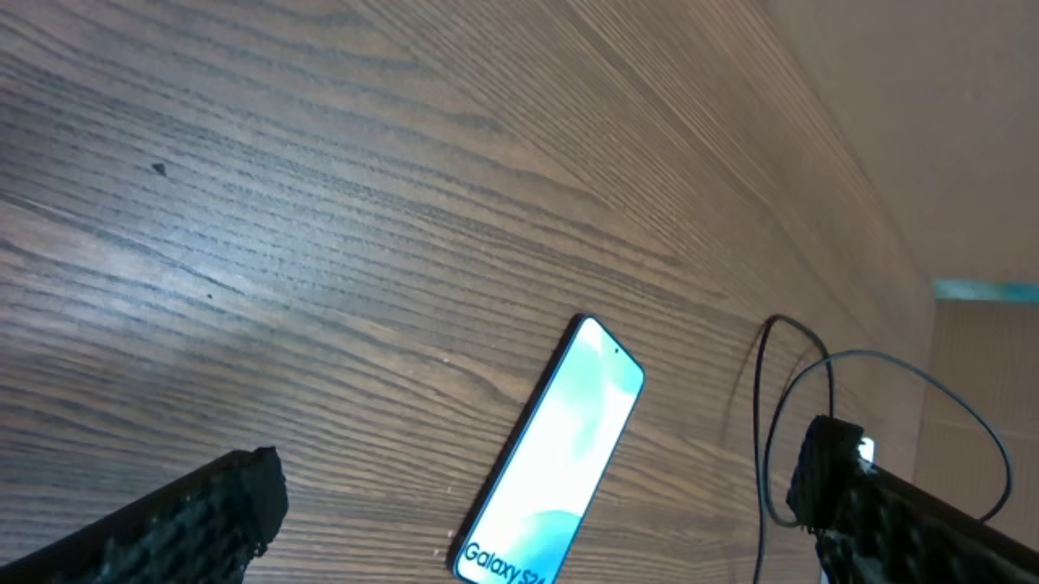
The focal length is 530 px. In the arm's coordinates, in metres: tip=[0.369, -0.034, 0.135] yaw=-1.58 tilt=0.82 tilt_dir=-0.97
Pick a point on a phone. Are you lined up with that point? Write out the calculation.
Phone: at (517, 534)
Going straight down, the gripper lands at: (271, 369)
Error right in the picture ≈ 0.121 m
Error up in the picture ≈ -0.100 m
Picture right, in the arm's axes = (cos(yaw), sin(yaw)) = (cos(-1.58), sin(-1.58)) = (-0.009, -1.000)
Picture up, in the arm's axes = (-sin(yaw), cos(yaw)) = (1.000, -0.009)
Move = error right × picture right + error up × picture up = 0.121 × (-0.009, -1.000) + (-0.100) × (1.000, -0.009) = (-0.101, -0.120) m
New position = tip + move = (0.369, -0.034) + (-0.101, -0.120) = (0.268, -0.154) m
Length of the move = √((-0.101)² + (-0.120)²) = 0.157 m
Lined up (within 0.02 m)? 0.157 ≥ 0.02, so no
